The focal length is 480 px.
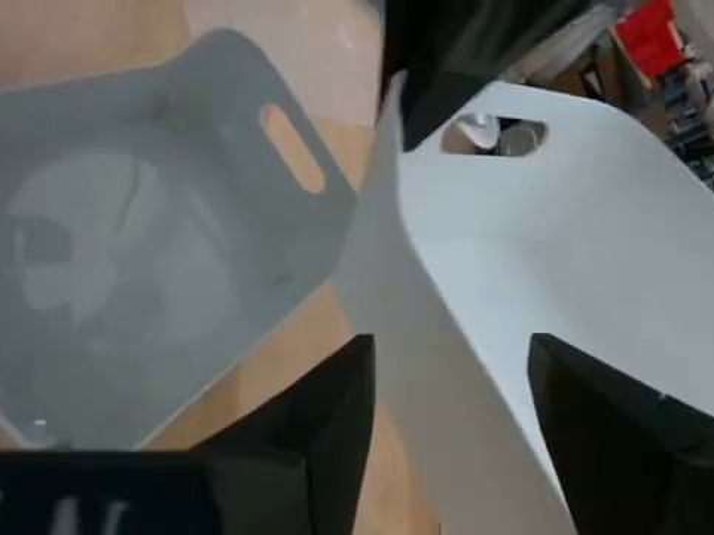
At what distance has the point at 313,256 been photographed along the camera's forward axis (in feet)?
1.05

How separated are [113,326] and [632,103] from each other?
11.812 ft

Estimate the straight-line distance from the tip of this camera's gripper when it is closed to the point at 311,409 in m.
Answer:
0.05

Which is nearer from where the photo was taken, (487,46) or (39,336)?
(487,46)

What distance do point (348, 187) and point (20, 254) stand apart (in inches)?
6.30

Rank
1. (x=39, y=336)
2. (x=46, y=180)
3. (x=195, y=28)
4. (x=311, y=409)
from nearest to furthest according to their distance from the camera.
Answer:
(x=311, y=409) → (x=39, y=336) → (x=46, y=180) → (x=195, y=28)

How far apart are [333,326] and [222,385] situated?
9.2 cm

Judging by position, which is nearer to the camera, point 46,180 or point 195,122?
point 46,180

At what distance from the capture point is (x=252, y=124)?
0.29 meters

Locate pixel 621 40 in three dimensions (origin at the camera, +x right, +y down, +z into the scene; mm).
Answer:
(1355, -1168, 2347)

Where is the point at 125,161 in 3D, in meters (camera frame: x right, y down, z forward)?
(-0.126, -0.059, 0.280)

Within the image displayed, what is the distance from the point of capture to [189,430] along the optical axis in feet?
0.84

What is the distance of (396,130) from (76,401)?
0.618ft

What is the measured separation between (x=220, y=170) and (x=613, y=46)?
3.70m

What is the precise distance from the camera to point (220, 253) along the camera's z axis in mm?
301

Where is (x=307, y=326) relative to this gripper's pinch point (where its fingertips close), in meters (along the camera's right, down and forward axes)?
(-0.054, 0.020, 0.219)

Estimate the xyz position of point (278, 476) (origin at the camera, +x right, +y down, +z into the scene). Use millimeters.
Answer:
(-8, 21, 50)

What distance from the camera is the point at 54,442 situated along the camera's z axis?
0.22 metres

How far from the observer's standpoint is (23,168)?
0.805 ft

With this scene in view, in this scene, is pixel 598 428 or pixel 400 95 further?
pixel 400 95

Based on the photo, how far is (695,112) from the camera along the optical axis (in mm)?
2901

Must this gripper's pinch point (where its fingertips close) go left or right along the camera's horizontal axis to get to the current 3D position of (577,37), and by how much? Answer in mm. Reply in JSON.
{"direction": "right", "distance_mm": 188}

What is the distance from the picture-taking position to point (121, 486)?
3.8 cm

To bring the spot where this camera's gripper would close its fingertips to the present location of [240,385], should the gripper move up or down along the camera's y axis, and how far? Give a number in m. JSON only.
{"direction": "down", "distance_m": 0.048}

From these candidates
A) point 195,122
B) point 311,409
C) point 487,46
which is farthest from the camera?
point 195,122

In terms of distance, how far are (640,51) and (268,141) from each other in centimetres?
277.2

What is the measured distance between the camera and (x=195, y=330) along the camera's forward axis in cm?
27.5
